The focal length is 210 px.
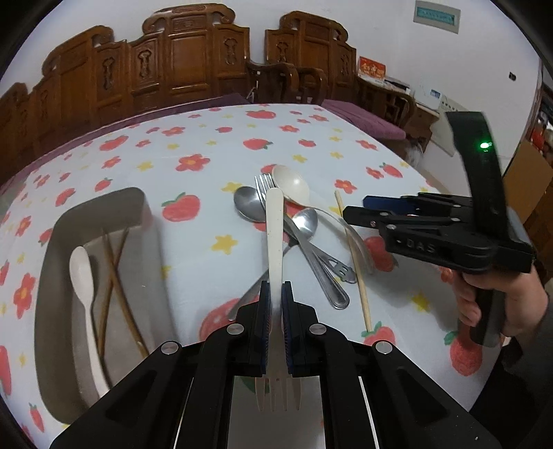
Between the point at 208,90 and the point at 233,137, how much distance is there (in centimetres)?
87.2

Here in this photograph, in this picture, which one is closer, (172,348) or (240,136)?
(172,348)

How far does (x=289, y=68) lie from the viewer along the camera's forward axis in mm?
585

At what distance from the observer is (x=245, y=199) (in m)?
0.231

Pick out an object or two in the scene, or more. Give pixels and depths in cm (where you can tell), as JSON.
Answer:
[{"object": "metal tray", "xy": [48, 259]}, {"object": "cream plastic fork", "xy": [275, 235], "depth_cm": 14.3}, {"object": "cream spoon", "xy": [81, 273]}]

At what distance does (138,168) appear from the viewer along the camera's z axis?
290 mm

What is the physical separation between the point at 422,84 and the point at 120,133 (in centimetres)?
196.7

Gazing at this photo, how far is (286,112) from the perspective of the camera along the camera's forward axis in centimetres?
52.4

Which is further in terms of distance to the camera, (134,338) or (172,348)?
(134,338)

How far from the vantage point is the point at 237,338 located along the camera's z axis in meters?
0.071

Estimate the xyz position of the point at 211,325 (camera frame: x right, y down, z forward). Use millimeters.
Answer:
(-53, 74, 156)

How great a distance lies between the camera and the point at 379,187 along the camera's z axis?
12.56 inches

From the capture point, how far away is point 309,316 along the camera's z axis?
0.283 feet

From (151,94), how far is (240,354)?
1.265 meters

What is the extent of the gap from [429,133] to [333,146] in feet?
4.991

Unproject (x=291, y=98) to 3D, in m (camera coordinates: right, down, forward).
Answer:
(0.057, -0.489, 0.651)

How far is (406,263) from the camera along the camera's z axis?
0.719 feet

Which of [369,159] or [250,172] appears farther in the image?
[369,159]
